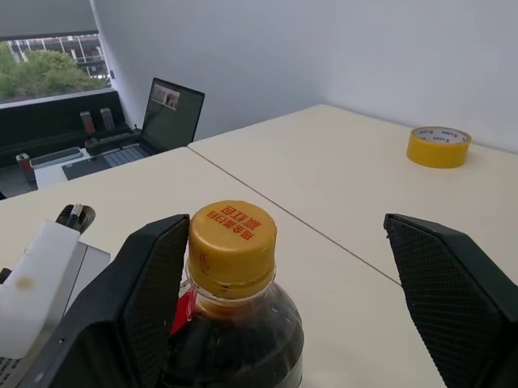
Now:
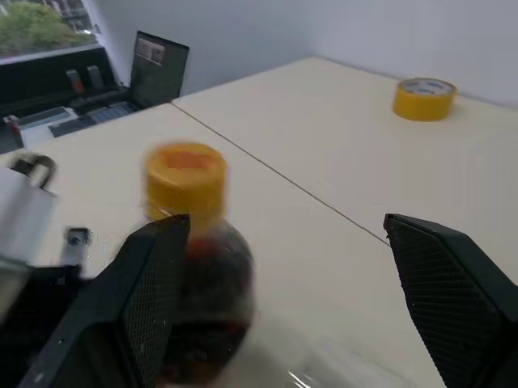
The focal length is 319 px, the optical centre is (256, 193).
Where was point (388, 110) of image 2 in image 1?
[403, 157]
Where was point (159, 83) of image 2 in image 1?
[173, 126]
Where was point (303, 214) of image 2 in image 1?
[330, 264]
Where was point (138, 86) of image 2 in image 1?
[151, 128]
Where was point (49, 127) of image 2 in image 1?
[62, 167]
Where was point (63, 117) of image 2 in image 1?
[76, 157]
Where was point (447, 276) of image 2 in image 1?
on the gripper
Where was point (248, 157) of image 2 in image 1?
[268, 202]
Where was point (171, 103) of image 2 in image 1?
[187, 146]
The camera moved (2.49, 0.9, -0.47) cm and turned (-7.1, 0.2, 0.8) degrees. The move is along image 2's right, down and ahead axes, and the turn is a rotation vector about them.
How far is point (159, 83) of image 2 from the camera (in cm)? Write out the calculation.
Match in image 1: (173, 126)
Lens distortion: small
Without the rotation = (173, 126) rotated by (7.1, -0.2, -0.8) degrees = (168, 85)
Parallax in x = 168 - 159 = 9 px, too small to triangulate
Depth by eye ≈ 88.4 cm
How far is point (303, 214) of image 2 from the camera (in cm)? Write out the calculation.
Match in image 1: (330, 264)
Lens distortion: small
Without the rotation = (330, 264) rotated by (7.1, -0.2, -0.8) degrees = (328, 222)
Parallax in x = 328 - 303 = 25 px
Pixels from centre = 328 - 256 = 72 px
Depth = (focal length · move right - pixels from centre · move ahead) / parallax = (319 · 2.49 - 72 · (-0.47)) / 25 = (794.31 - (-33.84)) / 25 = 828.15 / 25 = 33.1 cm
